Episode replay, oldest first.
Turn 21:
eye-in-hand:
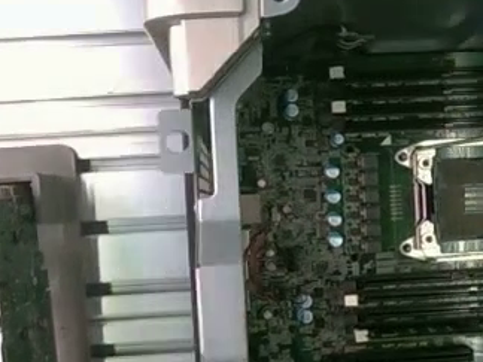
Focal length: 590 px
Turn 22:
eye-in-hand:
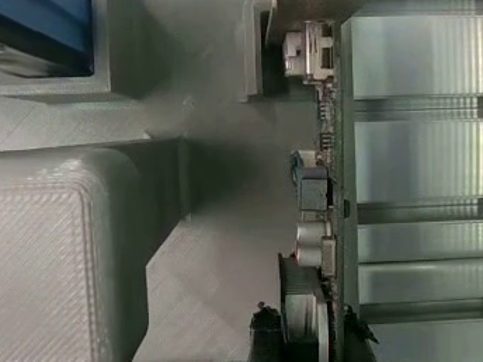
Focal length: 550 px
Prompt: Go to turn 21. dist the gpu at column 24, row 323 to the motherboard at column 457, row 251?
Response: As the crow flies, the gpu at column 24, row 323 to the motherboard at column 457, row 251 is 26 centimetres.

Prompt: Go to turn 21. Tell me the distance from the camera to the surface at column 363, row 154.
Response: From the lens, the surface at column 363, row 154 is about 36 centimetres away.

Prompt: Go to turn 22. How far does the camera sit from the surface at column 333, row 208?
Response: The range from the camera to the surface at column 333, row 208 is 14 centimetres.

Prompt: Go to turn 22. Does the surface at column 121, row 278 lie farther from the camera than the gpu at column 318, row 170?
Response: No

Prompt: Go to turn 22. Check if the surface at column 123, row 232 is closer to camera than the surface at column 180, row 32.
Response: Yes

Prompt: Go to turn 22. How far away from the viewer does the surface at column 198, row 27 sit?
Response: The estimated depth of the surface at column 198, row 27 from the camera is 20 centimetres.

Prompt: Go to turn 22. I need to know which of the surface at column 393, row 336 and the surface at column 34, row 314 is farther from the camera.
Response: Between the surface at column 393, row 336 and the surface at column 34, row 314, the more distant from the lens is the surface at column 393, row 336.

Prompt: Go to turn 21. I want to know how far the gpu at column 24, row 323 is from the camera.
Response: The estimated depth of the gpu at column 24, row 323 from the camera is 31 centimetres.

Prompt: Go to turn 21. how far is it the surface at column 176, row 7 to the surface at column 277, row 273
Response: The surface at column 176, row 7 and the surface at column 277, row 273 are 19 centimetres apart.

